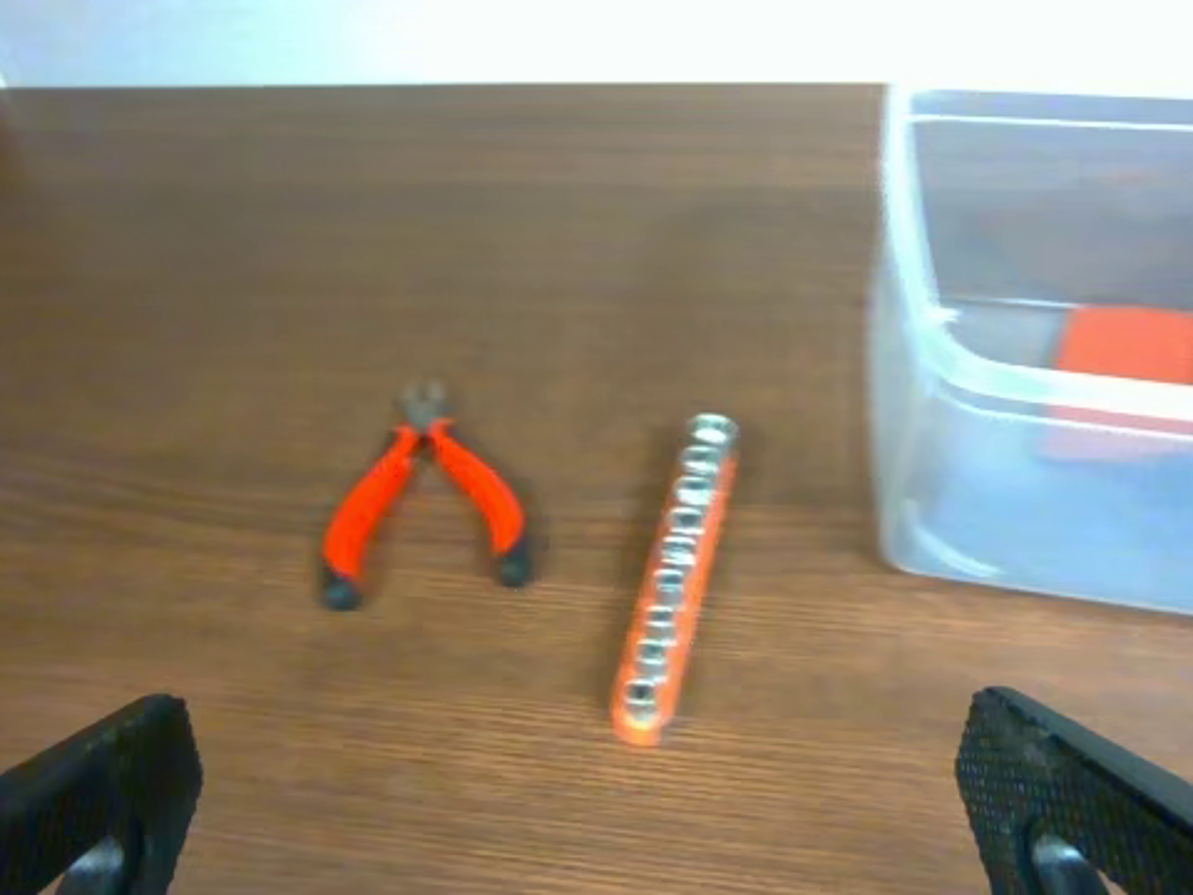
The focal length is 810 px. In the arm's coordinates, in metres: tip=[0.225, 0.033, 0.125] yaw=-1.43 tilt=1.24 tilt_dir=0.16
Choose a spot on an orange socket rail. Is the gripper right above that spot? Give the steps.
Orange socket rail: pixel (649, 674)
Where the gripper would land: below the picture
Gap right in the picture ≈ 0.013 m
Gap up in the picture ≈ 0.079 m
Picture right, in the arm's axes = (cos(yaw), sin(yaw)) = (cos(-1.43), sin(-1.43)) = (0.140, -0.990)
Picture up, in the arm's axes = (-sin(yaw), cos(yaw)) = (0.990, 0.140)
Move = gap right × picture right + gap up × picture up = 0.013 × (0.140, -0.990) + 0.079 × (0.990, 0.140) = (0.080, -0.002) m
Target = tip + move = (0.225, 0.033) + (0.080, -0.002) = (0.305, 0.031) m
Distance to move = √(0.080² + (-0.002)²) = 0.080 m
Lined up (within 0.02 m)? 0.080 ≥ 0.02, so no
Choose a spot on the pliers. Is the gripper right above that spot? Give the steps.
Pliers: pixel (423, 431)
Where the gripper would land: below the picture
Gap right in the picture ≈ -0.072 m
Gap up in the picture ≈ 0.190 m
Picture right, in the arm's axes = (cos(yaw), sin(yaw)) = (cos(-1.43), sin(-1.43)) = (0.140, -0.990)
Picture up, in the arm's axes = (-sin(yaw), cos(yaw)) = (0.990, 0.140)
Move = gap right × picture right + gap up × picture up = -0.072 × (0.140, -0.990) + 0.190 × (0.990, 0.140) = (0.178, 0.098) m
Target = tip + move = (0.225, 0.033) + (0.178, 0.098) = (0.403, 0.131) m
Distance to move = √(0.178² + 0.098²) = 0.203 m
Lined up (within 0.02 m)? 0.203 ≥ 0.02, so no
